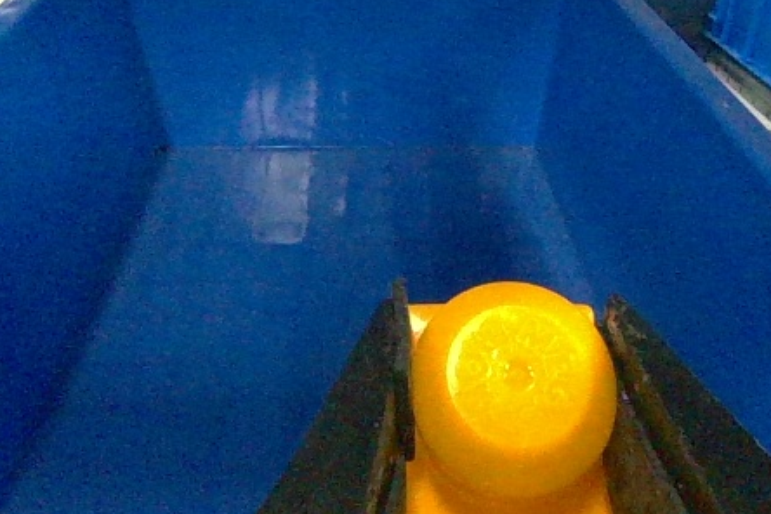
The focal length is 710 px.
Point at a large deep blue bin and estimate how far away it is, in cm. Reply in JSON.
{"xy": [151, 193], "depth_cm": 52.3}
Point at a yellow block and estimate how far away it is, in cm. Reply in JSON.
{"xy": [514, 381], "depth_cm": 8.2}
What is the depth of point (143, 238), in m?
0.483
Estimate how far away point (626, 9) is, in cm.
41.6
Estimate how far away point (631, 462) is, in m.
0.082
